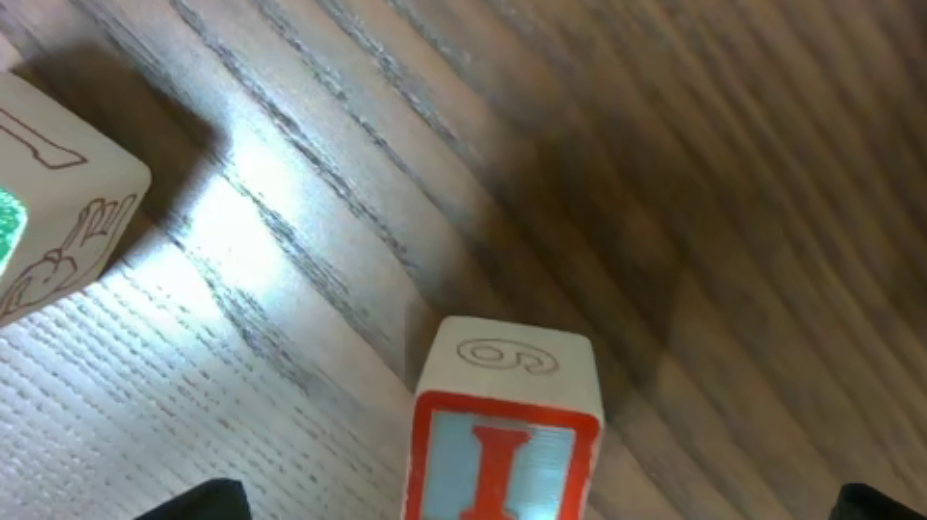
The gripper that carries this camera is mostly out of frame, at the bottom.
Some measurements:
- fingertip-to-block near (29, 187) lateral offset: 72 millimeters to the left
- wrist image vertical delta from the gripper axis to the block near (29, 187): 47 millimeters up
- the block near (29, 187) ahead of fingertips along the gripper's pointing direction: 16 millimeters
